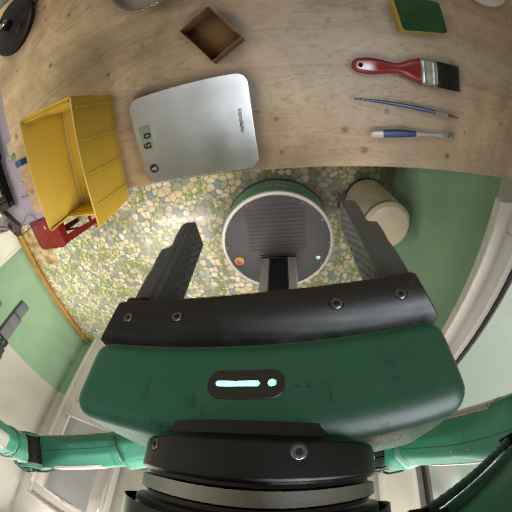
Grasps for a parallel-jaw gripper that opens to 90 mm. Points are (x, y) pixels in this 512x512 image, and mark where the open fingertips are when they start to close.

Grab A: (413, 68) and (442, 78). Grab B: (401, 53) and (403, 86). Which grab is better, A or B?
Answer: B

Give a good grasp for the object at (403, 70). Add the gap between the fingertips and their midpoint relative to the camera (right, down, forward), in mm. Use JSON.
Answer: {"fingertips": [[406, 86], [420, 52]], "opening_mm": 79, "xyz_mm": [276, -327, 292]}

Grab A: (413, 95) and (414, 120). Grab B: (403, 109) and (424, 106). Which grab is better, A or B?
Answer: A

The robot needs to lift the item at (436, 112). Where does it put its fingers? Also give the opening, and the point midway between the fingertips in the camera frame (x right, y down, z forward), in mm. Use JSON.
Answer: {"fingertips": [[412, 115], [413, 98]], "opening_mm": 32, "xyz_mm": [281, -267, 334]}

